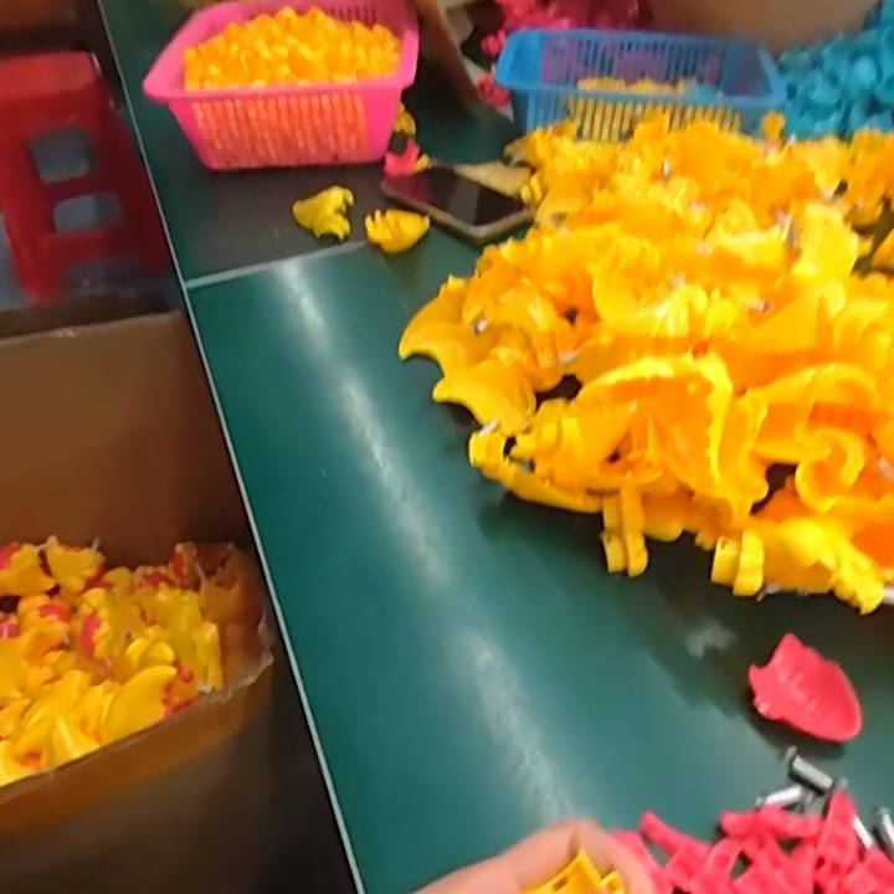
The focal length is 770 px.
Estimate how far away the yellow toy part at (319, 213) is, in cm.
68.7
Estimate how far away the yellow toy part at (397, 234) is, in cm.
65.6
